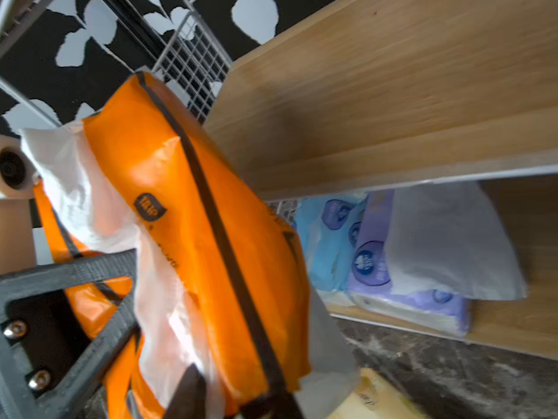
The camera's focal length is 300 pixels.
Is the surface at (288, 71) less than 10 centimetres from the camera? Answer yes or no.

No.

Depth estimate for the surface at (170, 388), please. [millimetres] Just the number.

82

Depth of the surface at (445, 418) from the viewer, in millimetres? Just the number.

305

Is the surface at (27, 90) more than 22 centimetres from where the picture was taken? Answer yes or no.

Yes.

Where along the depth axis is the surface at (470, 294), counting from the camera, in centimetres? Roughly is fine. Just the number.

28

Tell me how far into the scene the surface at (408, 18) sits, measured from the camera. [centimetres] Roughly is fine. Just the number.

20

